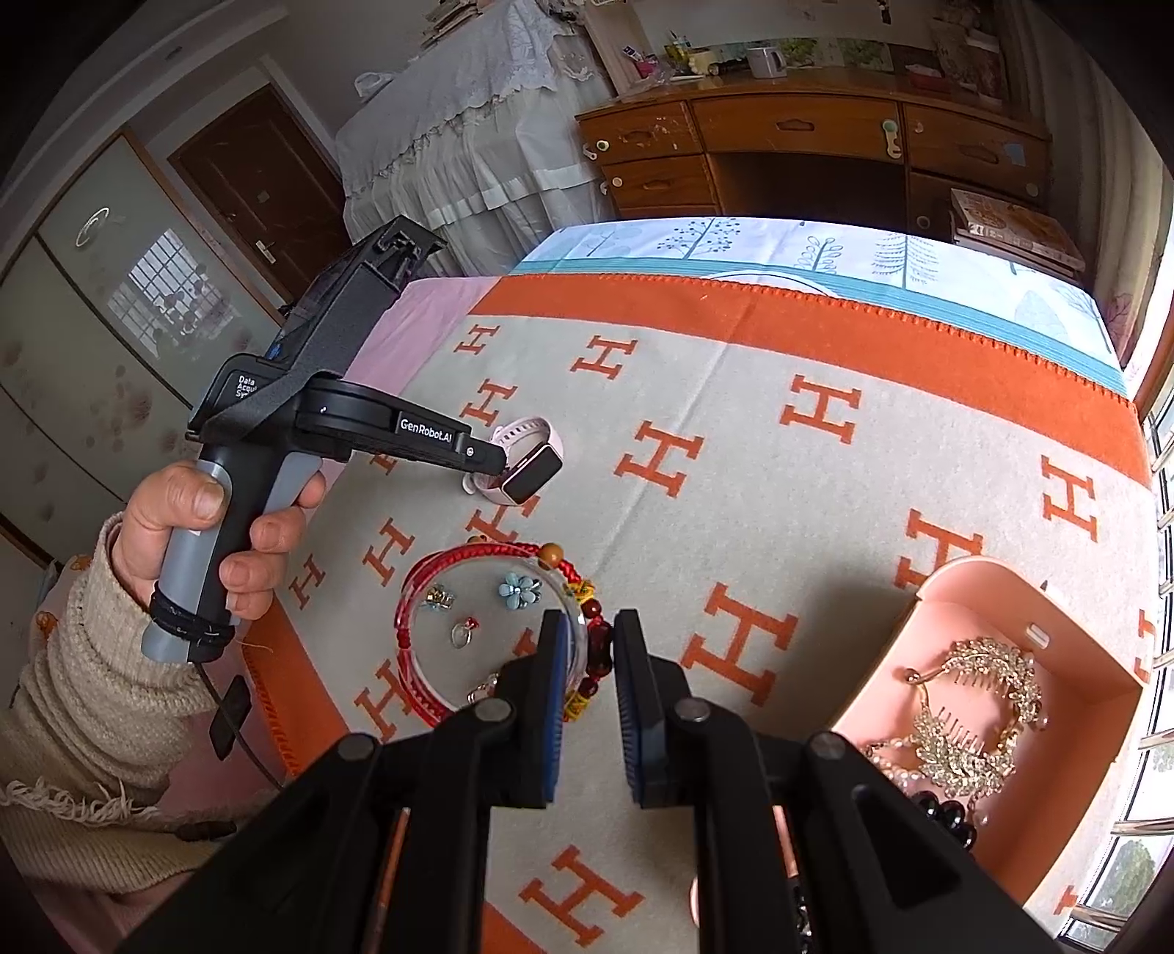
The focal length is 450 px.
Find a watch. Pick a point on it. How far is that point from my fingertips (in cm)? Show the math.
Where the fingertips would meet: at (592, 629), depth ≈ 12.9 cm
Watch: at (524, 458), depth ≈ 28.0 cm
Forward = object depth − fingertip depth = 28.0 − 12.9 = 15.1 cm
Right of the fingertips ≈ -4.1 cm
Down from the fingertips ≈ -6.6 cm
Total distance = √(forward² + right² + down²) = √(15.1² + (-4.1)² + (-6.6)²) = 17.0 cm
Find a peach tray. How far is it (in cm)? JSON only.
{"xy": [946, 593], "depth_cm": 14.1}
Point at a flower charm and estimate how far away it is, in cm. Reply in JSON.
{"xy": [517, 589], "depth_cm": 24.3}
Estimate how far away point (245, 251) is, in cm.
198.7
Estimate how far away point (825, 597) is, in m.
0.189
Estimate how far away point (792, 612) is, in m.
0.192
